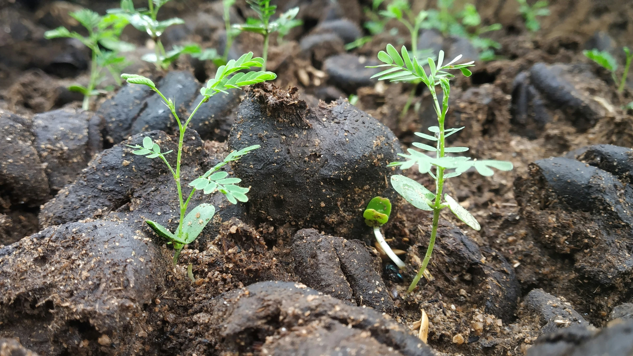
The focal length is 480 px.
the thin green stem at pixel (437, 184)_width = 0.2 cm
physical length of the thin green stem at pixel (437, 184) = 5.3 cm
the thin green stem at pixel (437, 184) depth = 12.5 cm
